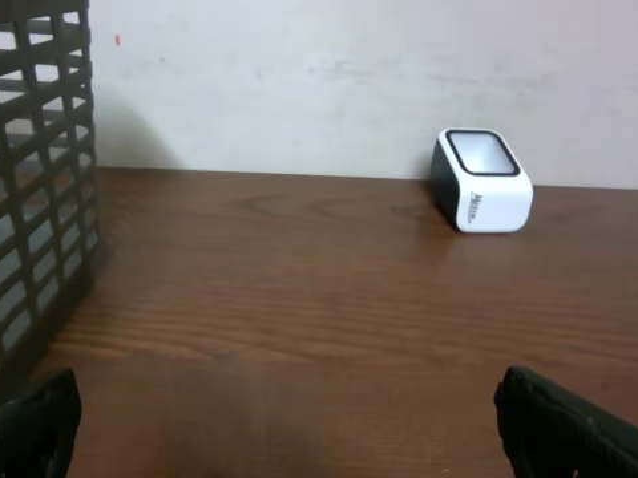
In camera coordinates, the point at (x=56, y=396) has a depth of 0.085 m.
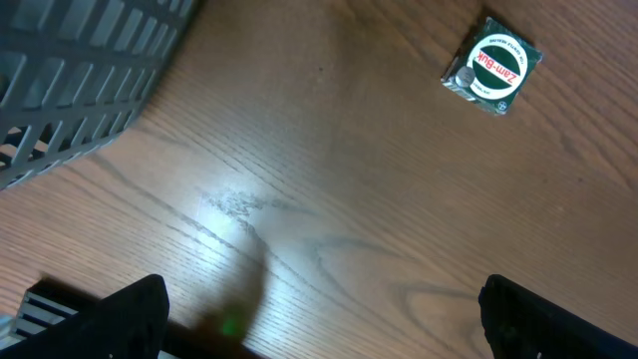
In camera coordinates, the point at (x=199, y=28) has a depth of 0.295 m.
